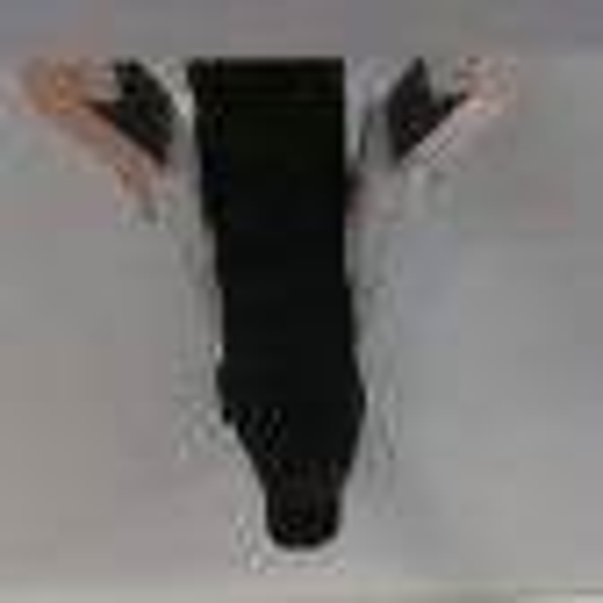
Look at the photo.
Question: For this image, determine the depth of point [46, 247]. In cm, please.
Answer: Somewhere near 22.6 centimetres.

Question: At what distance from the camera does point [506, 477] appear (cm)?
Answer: Roughly 26.1 centimetres.

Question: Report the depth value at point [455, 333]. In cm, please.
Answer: Close to 23.7 centimetres.

